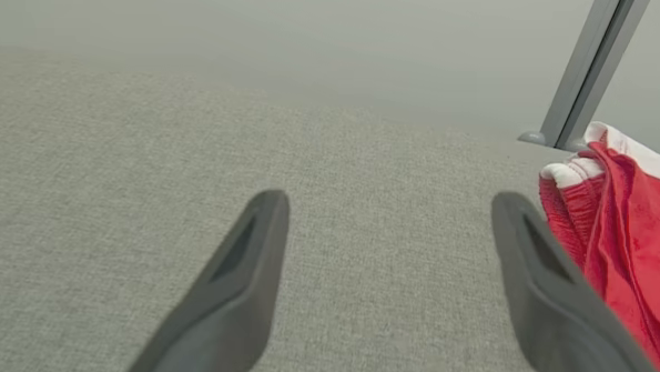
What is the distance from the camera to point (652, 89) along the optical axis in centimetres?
68.6

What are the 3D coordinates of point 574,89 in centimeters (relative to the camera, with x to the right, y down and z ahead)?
(33.3, -13.2, 70.5)

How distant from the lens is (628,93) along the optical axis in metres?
0.697

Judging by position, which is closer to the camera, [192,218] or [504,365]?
[504,365]

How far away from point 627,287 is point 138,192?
254 millimetres

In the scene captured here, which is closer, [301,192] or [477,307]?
[477,307]

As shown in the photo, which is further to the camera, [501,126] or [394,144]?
[501,126]

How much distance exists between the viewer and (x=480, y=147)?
0.424 m

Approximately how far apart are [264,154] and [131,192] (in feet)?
0.281

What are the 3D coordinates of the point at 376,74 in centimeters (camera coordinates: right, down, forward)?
(6.5, -15.3, 74.5)

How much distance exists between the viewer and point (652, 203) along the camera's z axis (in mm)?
276

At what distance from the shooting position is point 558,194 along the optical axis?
0.288 meters

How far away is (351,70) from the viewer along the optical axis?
749 mm

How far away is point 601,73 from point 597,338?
724mm

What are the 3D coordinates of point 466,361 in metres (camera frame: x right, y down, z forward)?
(0.061, 0.079, 0.240)

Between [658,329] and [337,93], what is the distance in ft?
1.985

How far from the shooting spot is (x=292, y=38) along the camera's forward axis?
29.09 inches

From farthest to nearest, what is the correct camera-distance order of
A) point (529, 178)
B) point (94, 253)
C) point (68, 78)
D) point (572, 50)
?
point (572, 50) → point (68, 78) → point (529, 178) → point (94, 253)

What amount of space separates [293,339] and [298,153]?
0.513 ft

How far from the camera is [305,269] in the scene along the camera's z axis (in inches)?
10.94

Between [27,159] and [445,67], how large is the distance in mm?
526

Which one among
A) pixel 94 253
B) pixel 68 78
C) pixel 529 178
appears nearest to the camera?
pixel 94 253

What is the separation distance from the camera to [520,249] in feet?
0.276
